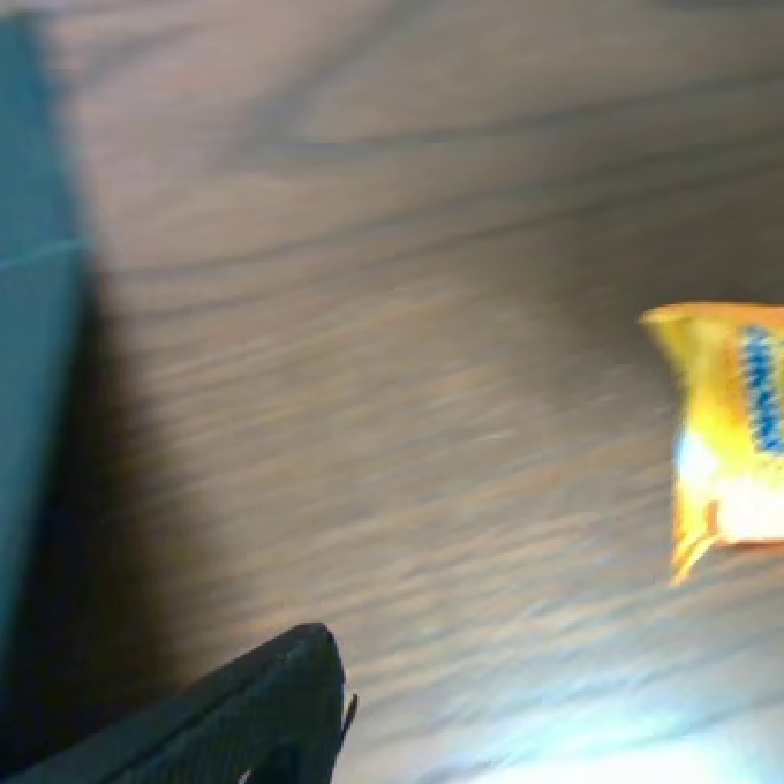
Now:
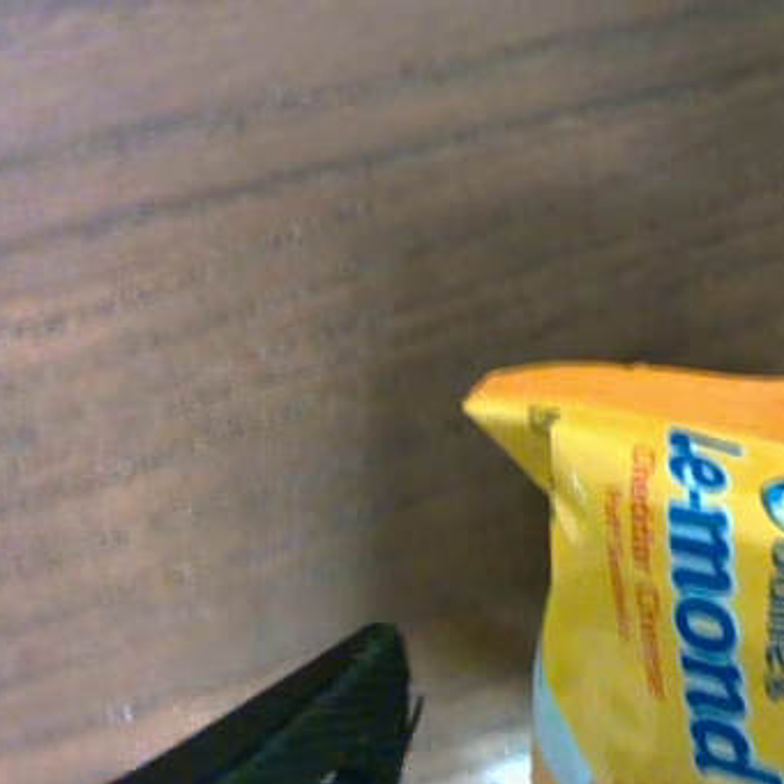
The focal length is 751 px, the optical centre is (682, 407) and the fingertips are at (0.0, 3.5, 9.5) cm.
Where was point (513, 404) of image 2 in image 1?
[669, 315]
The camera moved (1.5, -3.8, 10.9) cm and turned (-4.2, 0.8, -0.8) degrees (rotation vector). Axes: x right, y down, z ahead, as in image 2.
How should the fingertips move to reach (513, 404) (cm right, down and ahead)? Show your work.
In image 1: (669, 315)
Lens distortion: small
Corrected for the turn = (669, 315) rotated by (4.2, -0.8, 0.8) degrees = (660, 258)
Parallax in x = 660 - 513 = 147 px
Pixels from centre = 660 - 682 = -22 px
Depth = (focal length * move right - pixels from centre * move ahead) / parallax = (751 * 1.5 - (-22) * 10.9) / 147 = (1126.5 - (-239.8)) / 147 = 1366.3 / 147 = 9.3 cm
Right of the camera = (x - centre x) * depth / focal length = (513 - 682) * 9.3 / 751 = -2.1 cm
Down from the camera = (y - centre y) * depth / focal length = (404 - 407) * 9.3 / 751 = 0.0 cm
From the fingertips = (right, down, depth) - fingertips = (-2.1, 0.0, 9.3) - (0.0, 3.5, 9.5) = (-2.1, -3.5, -0.2) cm
Between the fingers? no
